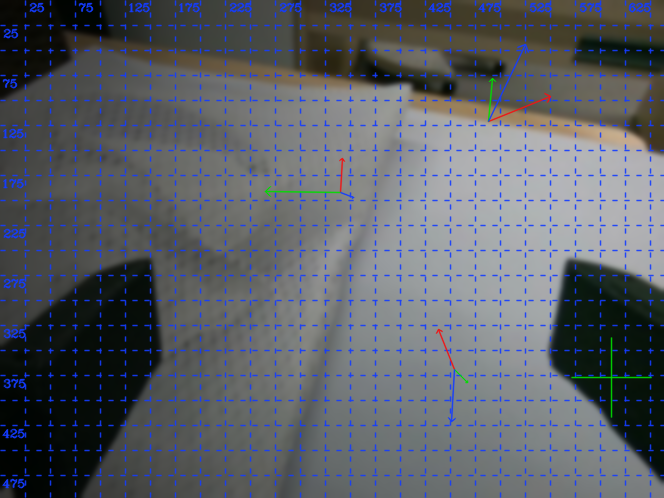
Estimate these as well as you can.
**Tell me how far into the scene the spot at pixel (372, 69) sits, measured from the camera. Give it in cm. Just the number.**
189.6

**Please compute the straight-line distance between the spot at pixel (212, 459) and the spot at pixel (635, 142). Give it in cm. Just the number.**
41.2

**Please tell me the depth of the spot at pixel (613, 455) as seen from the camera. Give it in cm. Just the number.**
17.1

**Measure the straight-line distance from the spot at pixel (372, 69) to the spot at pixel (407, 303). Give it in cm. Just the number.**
185.2

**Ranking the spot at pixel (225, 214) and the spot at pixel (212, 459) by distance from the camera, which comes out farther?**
spot at pixel (225, 214)

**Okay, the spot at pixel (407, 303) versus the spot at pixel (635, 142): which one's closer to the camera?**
spot at pixel (407, 303)

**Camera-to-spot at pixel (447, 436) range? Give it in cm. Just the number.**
17.4

